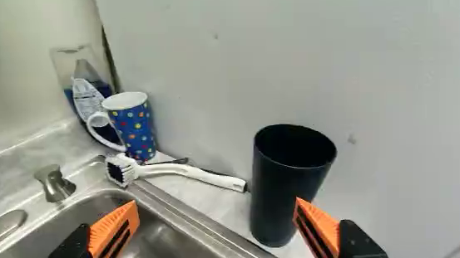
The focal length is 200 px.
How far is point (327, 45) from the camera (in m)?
0.208
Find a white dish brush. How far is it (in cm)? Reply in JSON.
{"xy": [124, 170], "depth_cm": 38.3}
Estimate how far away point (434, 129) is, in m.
0.189
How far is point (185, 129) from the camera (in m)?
0.412
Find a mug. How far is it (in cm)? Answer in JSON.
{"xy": [127, 110], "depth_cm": 37.8}
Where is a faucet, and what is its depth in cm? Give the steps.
Pixel: (59, 188)
Endpoints: (47, 166), (64, 198)
Apparent size = √((64 - 47)² + (198 - 166)²) = 36 px
True size ≈ 6.9 cm
Distance = focal length × true size / apparent size = 200 × 6.9 / 36 = 38.3 cm
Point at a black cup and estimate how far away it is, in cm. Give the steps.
Pixel: (294, 156)
Endpoints: (252, 231), (304, 127)
Apparent size = √((304 - 252)² + (231 - 127)²) = 116 px
True size ≈ 16.9 cm
Distance = focal length × true size / apparent size = 200 × 16.9 / 116 = 29.1 cm
